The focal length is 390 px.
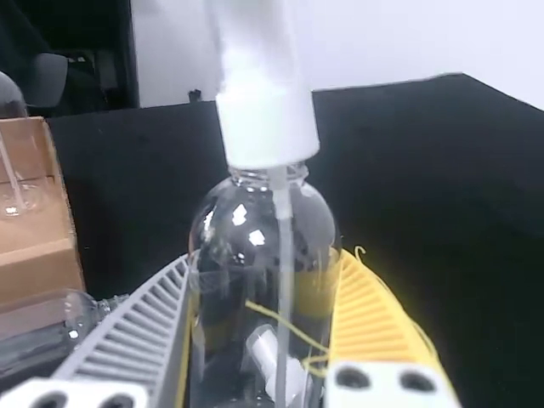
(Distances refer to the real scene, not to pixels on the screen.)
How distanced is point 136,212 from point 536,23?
680mm

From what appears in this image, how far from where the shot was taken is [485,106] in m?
0.62

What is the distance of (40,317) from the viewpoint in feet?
0.57

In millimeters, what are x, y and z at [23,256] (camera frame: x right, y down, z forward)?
(-101, 24, 165)

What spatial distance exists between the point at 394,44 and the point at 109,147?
691mm

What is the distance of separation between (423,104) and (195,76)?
1445mm

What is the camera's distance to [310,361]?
0.358ft

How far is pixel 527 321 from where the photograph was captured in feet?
0.87

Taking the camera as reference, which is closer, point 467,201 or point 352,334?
point 352,334

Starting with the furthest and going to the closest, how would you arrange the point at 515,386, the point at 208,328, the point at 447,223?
the point at 447,223, the point at 515,386, the point at 208,328

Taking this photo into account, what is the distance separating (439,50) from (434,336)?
677 millimetres

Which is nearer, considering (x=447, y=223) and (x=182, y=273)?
(x=182, y=273)

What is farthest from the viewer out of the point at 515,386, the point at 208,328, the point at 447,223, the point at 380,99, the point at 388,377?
the point at 380,99

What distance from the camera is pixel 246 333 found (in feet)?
0.35

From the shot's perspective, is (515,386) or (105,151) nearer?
(515,386)

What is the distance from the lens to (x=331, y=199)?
359 millimetres

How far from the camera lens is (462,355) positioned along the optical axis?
237mm

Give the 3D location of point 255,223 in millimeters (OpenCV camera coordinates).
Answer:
(-2, 6, 97)

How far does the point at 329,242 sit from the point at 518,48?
72.5 centimetres

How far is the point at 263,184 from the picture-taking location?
0.10 m

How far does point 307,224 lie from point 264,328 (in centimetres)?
3.1

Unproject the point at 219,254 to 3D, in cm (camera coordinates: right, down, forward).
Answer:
(-1.1, 1.5, 10.1)

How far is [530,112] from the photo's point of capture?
0.62 m
